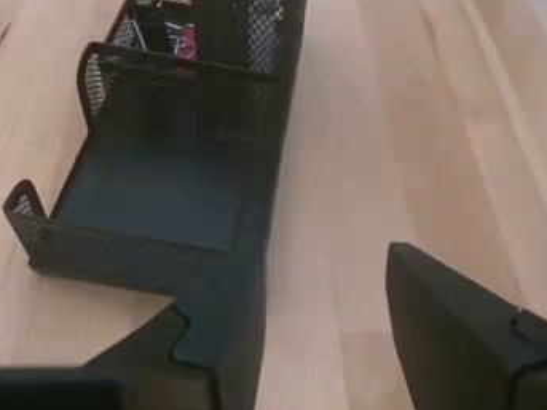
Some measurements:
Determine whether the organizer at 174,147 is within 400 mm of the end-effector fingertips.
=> Yes
